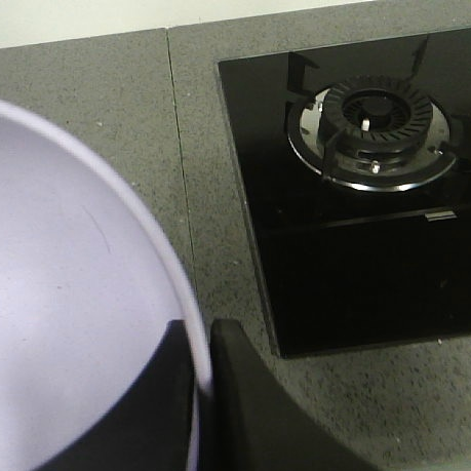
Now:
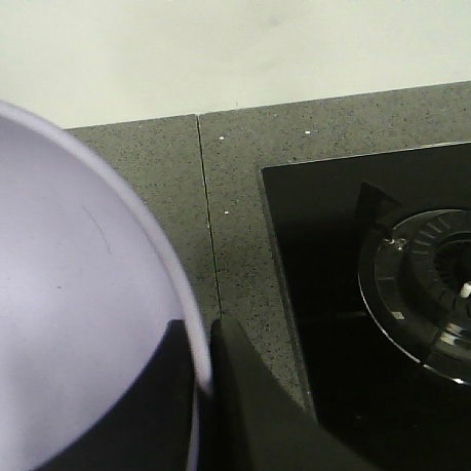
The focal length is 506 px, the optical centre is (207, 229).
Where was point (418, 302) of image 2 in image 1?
[328, 135]
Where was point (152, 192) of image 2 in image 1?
[128, 82]
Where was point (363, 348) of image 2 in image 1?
[288, 172]
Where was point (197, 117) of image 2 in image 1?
[166, 30]
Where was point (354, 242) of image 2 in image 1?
[287, 107]
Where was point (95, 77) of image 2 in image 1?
out of view
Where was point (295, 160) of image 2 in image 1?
[244, 56]
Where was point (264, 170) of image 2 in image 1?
[219, 64]
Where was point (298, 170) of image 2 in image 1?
[246, 62]
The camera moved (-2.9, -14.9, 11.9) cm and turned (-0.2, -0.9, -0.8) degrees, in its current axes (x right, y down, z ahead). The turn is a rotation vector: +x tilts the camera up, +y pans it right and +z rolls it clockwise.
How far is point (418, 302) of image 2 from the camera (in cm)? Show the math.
In image 1: (328, 135)
Lens distortion: small
With the camera's turn undone = (328, 135) rotated by (0.2, 0.9, 0.8) degrees = (338, 135)
Shift in y = 135 - 302 = -167 px
Pixels from centre = 135 - 229 = -94 px
Depth = (focal length * move down - pixels from centre * move ahead) / shift = (506 * (-14.9) - (-94) * 11.9) / (-167) = (-7539.4 - (-1118.6)) / (-167) = -6420.8 / (-167) = 38.4 cm
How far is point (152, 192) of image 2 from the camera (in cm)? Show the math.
In image 1: (128, 82)
Lens distortion: small
With the camera's turn undone = (128, 82) rotated by (0.2, 0.9, 0.8) degrees = (138, 79)
Shift in y = 79 - 192 = -113 px
Pixels from centre = 79 - 229 = -150 px
Depth = (focal length * move down - pixels from centre * move ahead) / shift = (506 * (-14.9) - (-150) * 11.9) / (-113) = (-7539.4 - (-1785)) / (-113) = -5754.4 / (-113) = 50.9 cm
